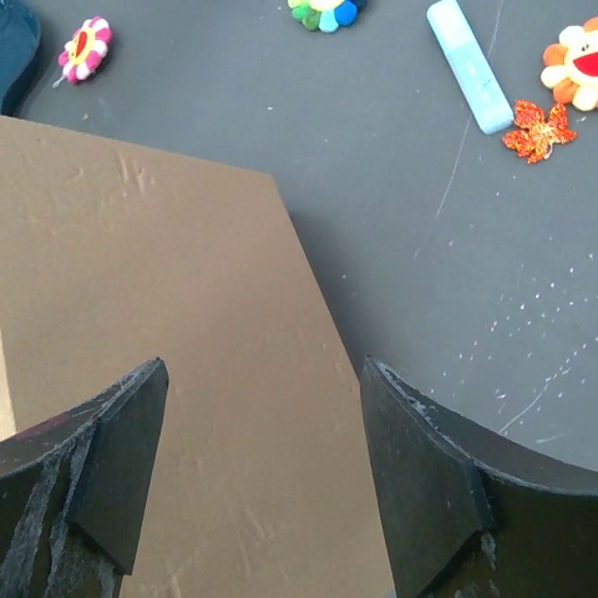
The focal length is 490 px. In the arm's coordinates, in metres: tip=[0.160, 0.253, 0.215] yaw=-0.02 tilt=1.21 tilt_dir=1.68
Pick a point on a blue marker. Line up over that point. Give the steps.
Blue marker: at (487, 100)
Spot straight below the gripper: (341, 411)
Error right in the image ≈ 0.108 m
Error up in the image ≈ 0.222 m
Image right, in the arm's axes = (cos(yaw), sin(yaw)) = (cos(-0.02), sin(-0.02)) = (1.000, -0.020)
Image up, in the arm's axes = (-sin(yaw), cos(yaw)) = (0.020, 1.000)
Move = error right * image right + error up * image up = 0.108 * (1.000, -0.020) + 0.222 * (0.020, 1.000) = (0.112, 0.220) m
Target = tip + move = (0.160, 0.253) + (0.112, 0.220) = (0.272, 0.473) m
Length of the move = sqrt(0.112^2 + 0.220^2) = 0.247 m
Lined up before the move (within 0.02 m)? 0.247 >= 0.02, so no
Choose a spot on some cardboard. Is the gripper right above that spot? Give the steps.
Cardboard: at (52, 258)
Spot straight below the gripper: (341, 411)
Error right in the image ≈ -0.099 m
Error up in the image ≈ 0.055 m
Image right, in the arm's axes = (cos(yaw), sin(yaw)) = (cos(-0.02), sin(-0.02)) = (1.000, -0.020)
Image up, in the arm's axes = (-sin(yaw), cos(yaw)) = (0.020, 1.000)
Move = error right * image right + error up * image up = -0.099 * (1.000, -0.020) + 0.055 * (0.020, 1.000) = (-0.098, 0.057) m
Target = tip + move = (0.160, 0.253) + (-0.098, 0.057) = (0.062, 0.310) m
Length of the move = sqrt((-0.098)^2 + 0.057^2) = 0.113 m
Lined up (within 0.02 m)? 0.113 >= 0.02, so no
